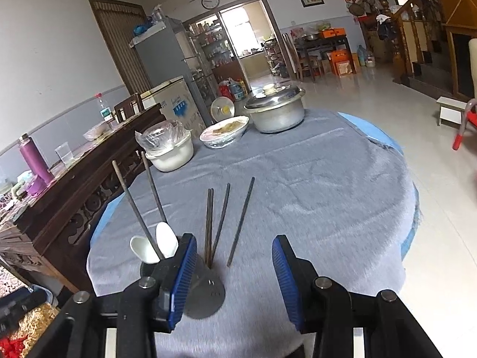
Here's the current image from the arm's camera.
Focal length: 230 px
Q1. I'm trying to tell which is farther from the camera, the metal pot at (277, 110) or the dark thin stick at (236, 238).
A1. metal pot

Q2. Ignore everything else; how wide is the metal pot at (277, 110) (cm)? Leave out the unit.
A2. 19.7

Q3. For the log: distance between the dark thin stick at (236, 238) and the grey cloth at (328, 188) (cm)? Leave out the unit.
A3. 19.6

